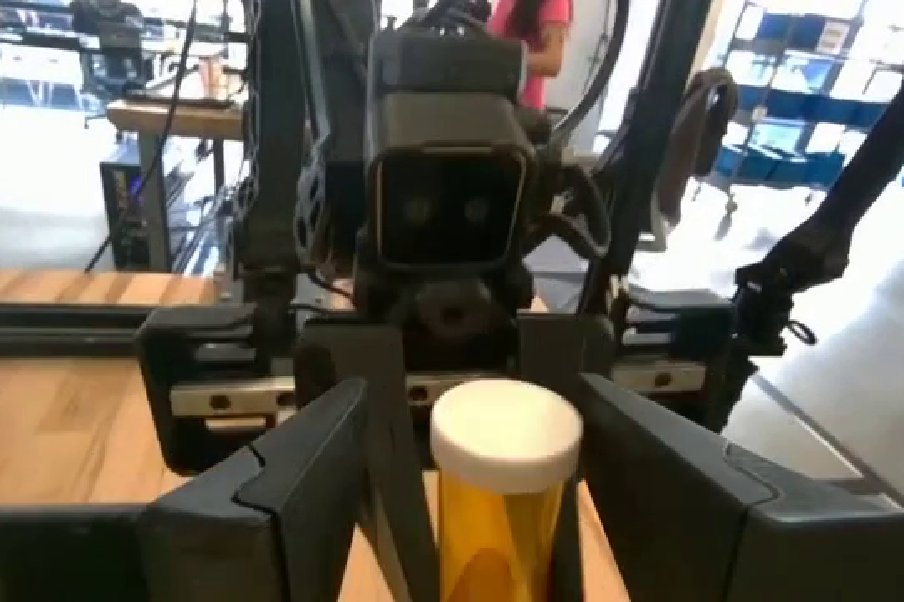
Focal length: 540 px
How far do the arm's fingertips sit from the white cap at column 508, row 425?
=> roughly 2.0cm
